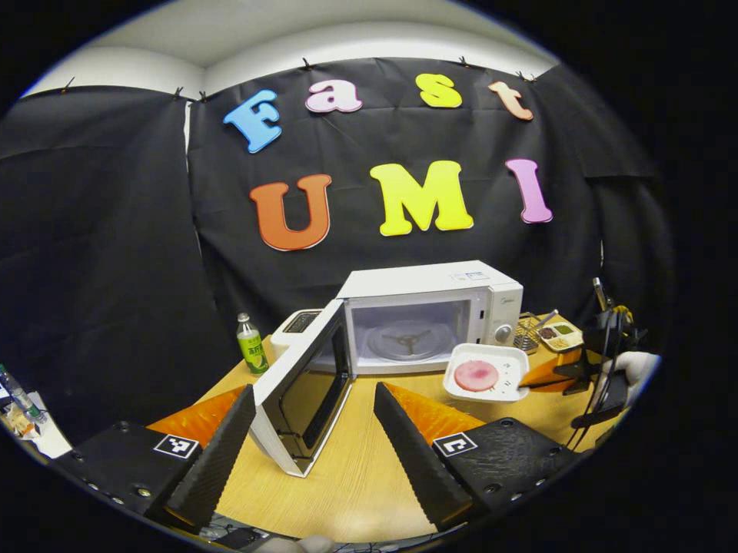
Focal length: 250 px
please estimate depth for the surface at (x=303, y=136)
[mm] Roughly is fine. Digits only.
754
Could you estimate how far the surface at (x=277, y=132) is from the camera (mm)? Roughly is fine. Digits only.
736
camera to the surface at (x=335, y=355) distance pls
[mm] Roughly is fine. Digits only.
479
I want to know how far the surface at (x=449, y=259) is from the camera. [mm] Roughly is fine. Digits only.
854
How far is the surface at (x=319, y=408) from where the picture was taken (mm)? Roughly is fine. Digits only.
361
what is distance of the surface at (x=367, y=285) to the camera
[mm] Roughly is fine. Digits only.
562
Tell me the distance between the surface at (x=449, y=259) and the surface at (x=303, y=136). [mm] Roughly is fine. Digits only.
739
